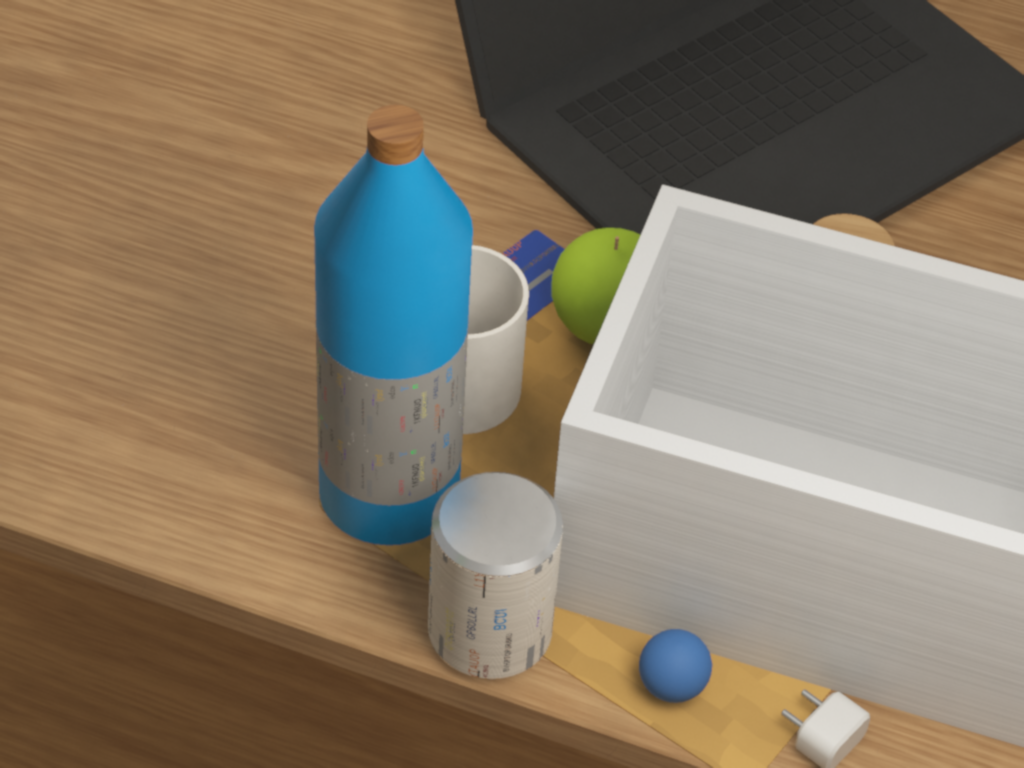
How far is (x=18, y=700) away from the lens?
2209 millimetres

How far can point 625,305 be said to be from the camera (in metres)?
1.422

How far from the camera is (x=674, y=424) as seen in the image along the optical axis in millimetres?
1584

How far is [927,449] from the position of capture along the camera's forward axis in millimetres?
1561

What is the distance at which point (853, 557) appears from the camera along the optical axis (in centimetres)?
136.5

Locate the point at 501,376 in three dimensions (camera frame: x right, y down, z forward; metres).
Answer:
(-0.007, -0.005, 1.545)

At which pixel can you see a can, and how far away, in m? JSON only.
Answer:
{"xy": [493, 574], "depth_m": 1.370}

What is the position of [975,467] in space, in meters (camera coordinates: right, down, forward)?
(0.293, 0.053, 1.559)

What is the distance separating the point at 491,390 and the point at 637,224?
0.204 meters

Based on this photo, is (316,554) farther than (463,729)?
No

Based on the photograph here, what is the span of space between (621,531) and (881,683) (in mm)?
179

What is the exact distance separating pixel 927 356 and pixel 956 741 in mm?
234

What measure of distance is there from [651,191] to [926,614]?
0.442 metres

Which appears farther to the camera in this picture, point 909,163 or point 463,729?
point 463,729

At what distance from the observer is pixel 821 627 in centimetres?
141.9

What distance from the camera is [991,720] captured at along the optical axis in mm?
1430

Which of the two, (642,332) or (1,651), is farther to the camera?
(1,651)

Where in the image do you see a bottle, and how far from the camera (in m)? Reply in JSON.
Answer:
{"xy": [391, 336], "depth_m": 1.369}

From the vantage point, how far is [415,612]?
148.3 cm
